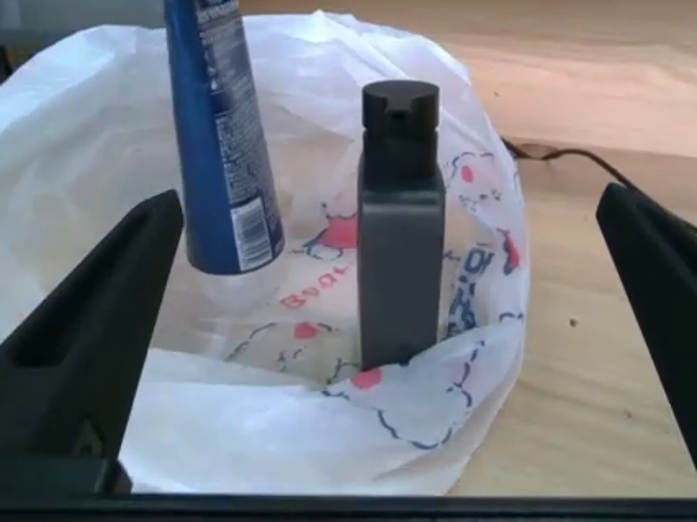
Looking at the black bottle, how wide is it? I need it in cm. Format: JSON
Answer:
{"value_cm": 3.3}
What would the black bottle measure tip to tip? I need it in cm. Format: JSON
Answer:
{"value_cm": 12.2}
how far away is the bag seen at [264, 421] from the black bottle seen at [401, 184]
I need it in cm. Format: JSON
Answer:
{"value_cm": 10.8}
